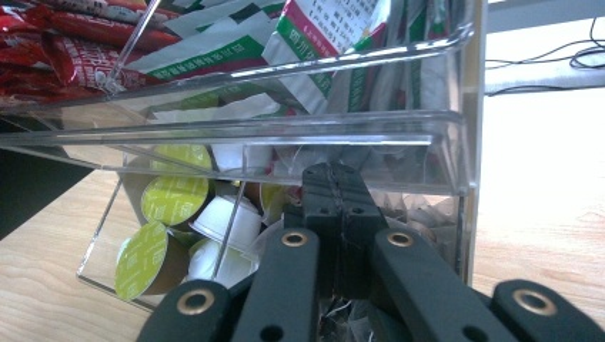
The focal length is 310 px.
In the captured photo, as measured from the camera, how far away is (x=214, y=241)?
22.1 cm

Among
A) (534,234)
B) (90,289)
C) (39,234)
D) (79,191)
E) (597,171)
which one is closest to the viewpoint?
(534,234)

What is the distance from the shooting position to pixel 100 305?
1.025 ft

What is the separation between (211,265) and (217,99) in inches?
5.69

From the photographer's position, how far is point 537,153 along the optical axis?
306mm

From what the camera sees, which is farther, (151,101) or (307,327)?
(151,101)

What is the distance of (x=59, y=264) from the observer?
0.39 metres

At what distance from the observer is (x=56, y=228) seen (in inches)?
18.17

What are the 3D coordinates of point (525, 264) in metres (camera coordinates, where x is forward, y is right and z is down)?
(0.225, 0.164, 0.069)

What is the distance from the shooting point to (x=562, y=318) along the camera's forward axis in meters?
0.05

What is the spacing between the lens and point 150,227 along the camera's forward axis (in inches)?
8.65

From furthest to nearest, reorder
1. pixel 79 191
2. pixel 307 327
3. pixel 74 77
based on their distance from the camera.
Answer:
pixel 79 191, pixel 74 77, pixel 307 327

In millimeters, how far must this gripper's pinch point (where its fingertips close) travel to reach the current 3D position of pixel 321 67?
45

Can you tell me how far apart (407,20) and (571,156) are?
0.963ft

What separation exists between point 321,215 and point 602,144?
351 mm

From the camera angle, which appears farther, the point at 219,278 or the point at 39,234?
the point at 39,234

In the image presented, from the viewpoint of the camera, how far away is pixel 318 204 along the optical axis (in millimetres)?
86

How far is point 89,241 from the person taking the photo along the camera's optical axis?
0.41 m

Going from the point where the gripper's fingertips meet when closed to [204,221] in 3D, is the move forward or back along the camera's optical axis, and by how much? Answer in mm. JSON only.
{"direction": "forward", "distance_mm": 101}

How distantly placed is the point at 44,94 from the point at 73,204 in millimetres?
453

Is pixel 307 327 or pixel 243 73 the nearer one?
pixel 307 327

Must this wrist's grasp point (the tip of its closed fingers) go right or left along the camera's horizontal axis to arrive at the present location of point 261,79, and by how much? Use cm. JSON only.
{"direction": "left", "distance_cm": 2.1}

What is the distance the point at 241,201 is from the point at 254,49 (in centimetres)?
12.5

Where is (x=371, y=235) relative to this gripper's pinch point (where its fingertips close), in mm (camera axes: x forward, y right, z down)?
(-32, 9, 10)

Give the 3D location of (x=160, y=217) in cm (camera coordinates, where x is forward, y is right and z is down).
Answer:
(22.7, -10.4, 3.4)

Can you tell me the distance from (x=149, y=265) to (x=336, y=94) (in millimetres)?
179

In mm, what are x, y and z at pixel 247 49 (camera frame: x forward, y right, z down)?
(114, -20, -45)
